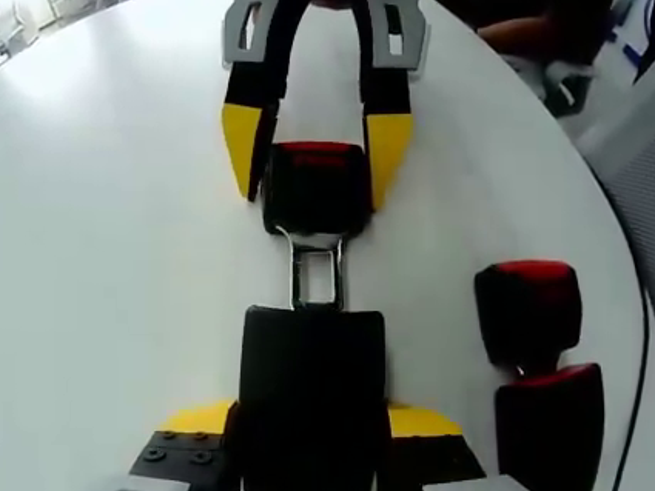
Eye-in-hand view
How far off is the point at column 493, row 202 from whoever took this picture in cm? 17.6cm.
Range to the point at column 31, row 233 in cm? 15.2cm.
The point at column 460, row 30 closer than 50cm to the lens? Yes.
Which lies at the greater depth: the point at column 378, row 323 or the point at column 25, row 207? The point at column 25, row 207.
